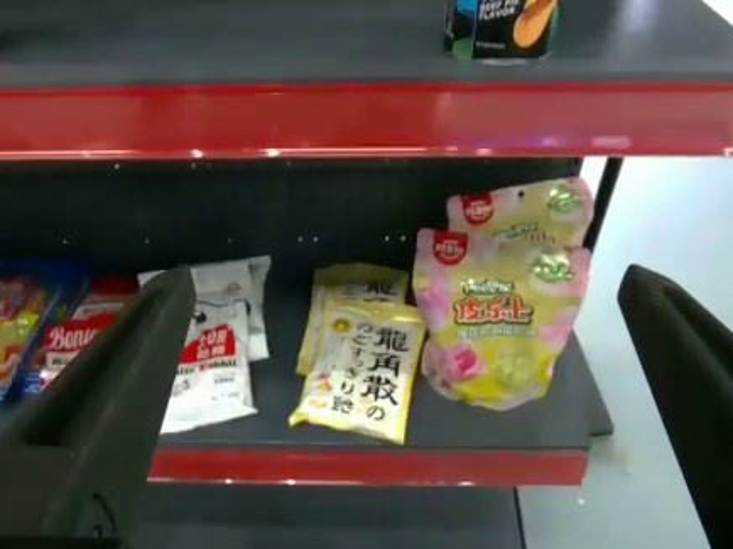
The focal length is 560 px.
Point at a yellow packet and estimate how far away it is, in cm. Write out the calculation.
Position in the image: (357, 387)
Opposite edges: (314, 358), (413, 377)
Size in the image = √((413 − 314)² + (377 − 358)²) = 101 px
True size ≈ 12.0 cm
Depth = focal length × true size / size in the image = 560 × 12.0 / 101 = 66.5 cm
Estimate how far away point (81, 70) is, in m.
0.32
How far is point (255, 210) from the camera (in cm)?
74.3
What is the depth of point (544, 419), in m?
0.63
